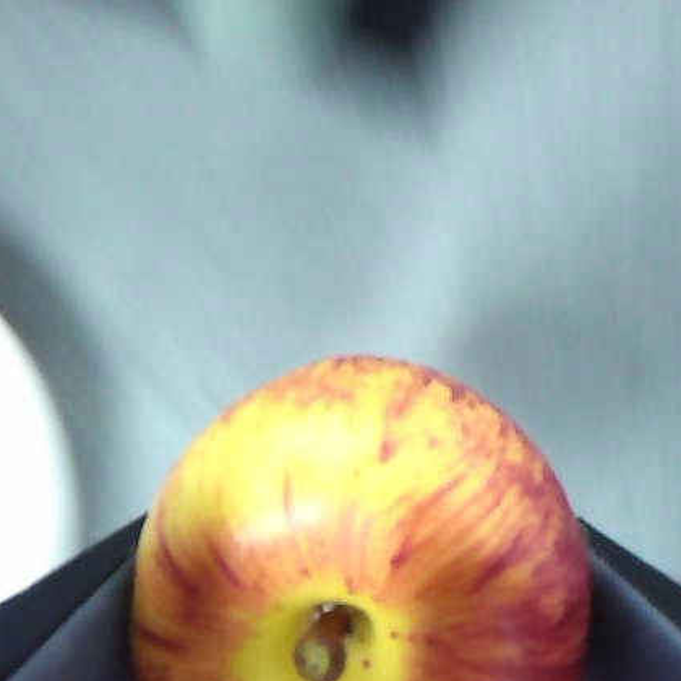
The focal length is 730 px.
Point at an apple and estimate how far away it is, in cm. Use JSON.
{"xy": [362, 550], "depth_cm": 8.9}
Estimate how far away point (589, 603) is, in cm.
10.8
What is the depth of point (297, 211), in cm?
24.5
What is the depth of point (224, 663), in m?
0.09
